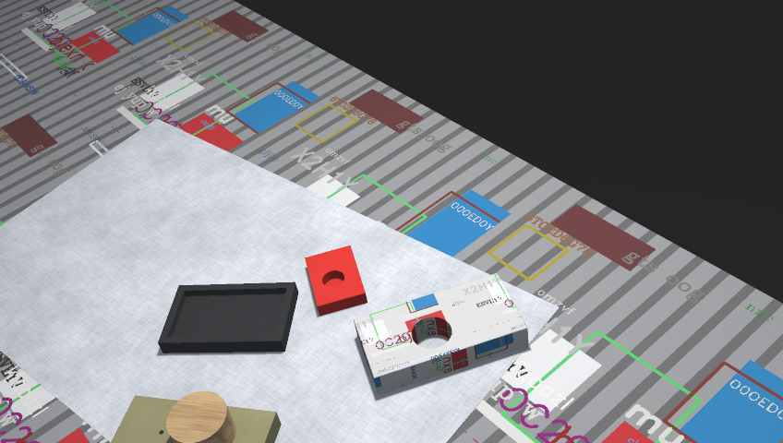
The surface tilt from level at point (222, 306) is 0°.
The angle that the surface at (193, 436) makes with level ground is 0°.
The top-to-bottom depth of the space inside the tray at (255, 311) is 8 mm.
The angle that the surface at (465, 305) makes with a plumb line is 90°.
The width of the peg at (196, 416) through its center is 50 mm.
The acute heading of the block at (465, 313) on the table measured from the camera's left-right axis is 16°.
